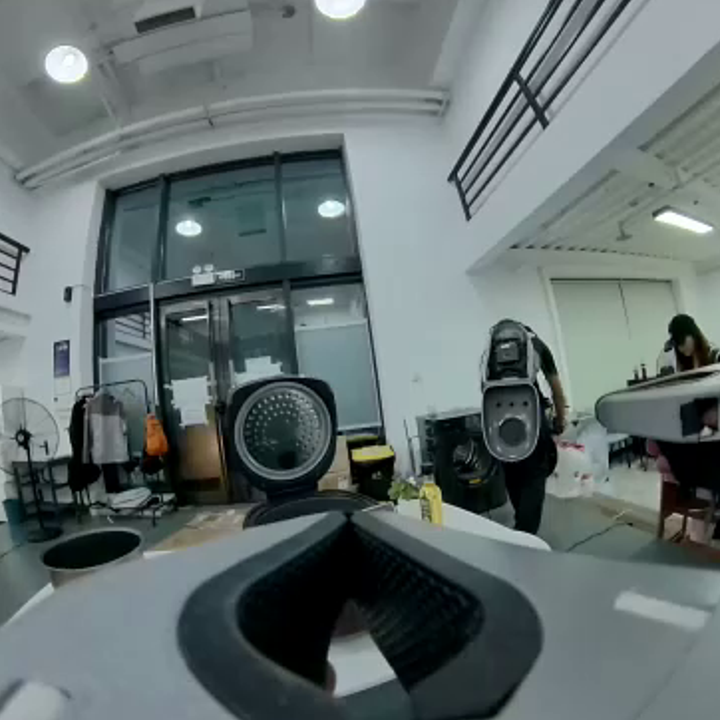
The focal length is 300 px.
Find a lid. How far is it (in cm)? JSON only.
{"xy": [283, 434], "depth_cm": 68.0}
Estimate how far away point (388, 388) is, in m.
3.090
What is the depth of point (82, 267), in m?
2.949
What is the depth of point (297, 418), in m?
0.693
